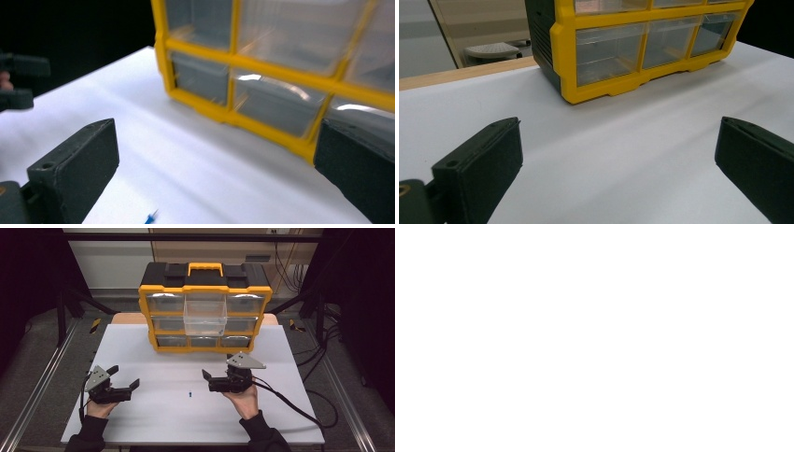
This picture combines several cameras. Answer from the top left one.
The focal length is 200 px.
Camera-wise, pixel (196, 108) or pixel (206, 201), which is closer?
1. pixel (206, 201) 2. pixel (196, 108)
1

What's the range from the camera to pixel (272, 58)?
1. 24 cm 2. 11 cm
1

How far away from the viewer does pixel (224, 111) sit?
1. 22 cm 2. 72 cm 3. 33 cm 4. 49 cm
3

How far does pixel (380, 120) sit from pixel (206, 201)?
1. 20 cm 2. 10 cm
1

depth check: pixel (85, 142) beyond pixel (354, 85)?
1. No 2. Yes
1

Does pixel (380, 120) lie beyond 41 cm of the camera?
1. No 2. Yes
1

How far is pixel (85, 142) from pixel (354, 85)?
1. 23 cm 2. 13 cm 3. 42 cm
1

